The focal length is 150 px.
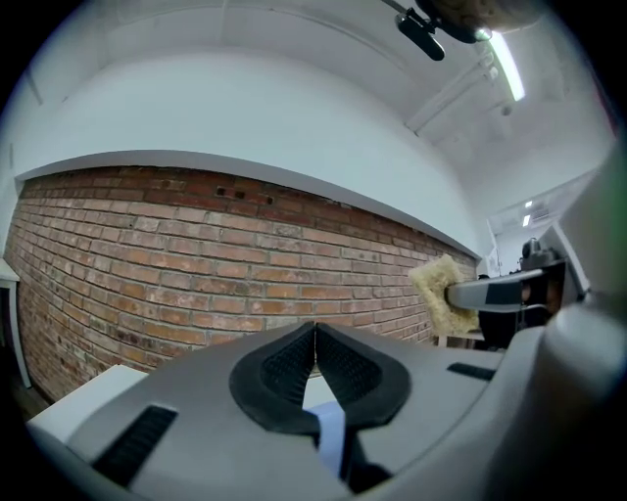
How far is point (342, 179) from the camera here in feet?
1.869

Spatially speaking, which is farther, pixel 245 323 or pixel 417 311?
pixel 417 311

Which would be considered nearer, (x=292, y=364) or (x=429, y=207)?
(x=292, y=364)

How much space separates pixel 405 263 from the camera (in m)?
0.823

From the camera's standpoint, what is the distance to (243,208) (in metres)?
0.526

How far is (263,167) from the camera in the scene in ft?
1.525

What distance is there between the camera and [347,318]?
23.16 inches

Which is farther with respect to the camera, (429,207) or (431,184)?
(431,184)

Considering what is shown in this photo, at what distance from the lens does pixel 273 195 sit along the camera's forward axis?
23.00 inches

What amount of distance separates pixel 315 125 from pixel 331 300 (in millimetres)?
827

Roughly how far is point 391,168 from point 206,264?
1056mm

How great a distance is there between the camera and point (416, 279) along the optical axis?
0.455 feet

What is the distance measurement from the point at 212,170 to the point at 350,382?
67.6 centimetres

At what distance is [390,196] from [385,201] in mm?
69

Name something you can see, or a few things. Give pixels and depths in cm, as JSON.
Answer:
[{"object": "sponge", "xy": [441, 293], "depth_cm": 12.3}]

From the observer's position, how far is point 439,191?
1.083 metres

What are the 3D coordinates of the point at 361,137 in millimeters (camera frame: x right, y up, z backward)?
(296, 686, -741)

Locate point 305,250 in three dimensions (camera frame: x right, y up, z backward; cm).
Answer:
(-3.0, 0.0, -58.4)
